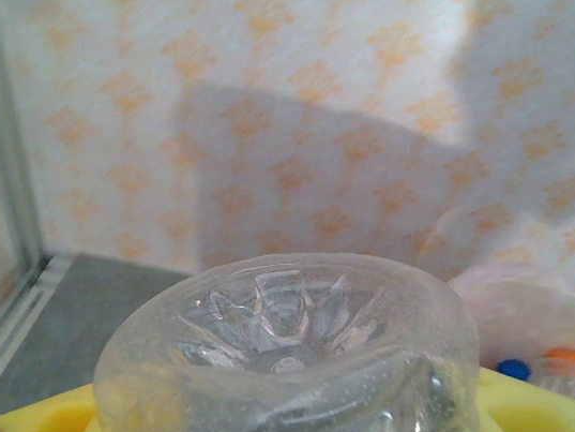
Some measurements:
Prompt: Say which is nearer to the lens: the surface at (239, 212) or the surface at (315, 55).
Response: the surface at (315, 55)

Prompt: distance camera the surface at (565, 233)
Response: about 0.587 metres

Prompt: Please determine how far apart the surface at (139, 220) and the surface at (239, 212) are.
Response: about 0.149 metres

Prompt: Camera distance of the surface at (139, 220)?
Response: about 0.617 metres

Prompt: I need to know if the surface at (138, 176) is closer than 0.2 metres to the camera.
Response: no

Prompt: what depth is the surface at (519, 254) at
Response: about 0.617 metres

Prompt: Could you estimate how far the surface at (168, 214) is from the camera?
Response: about 0.608 metres

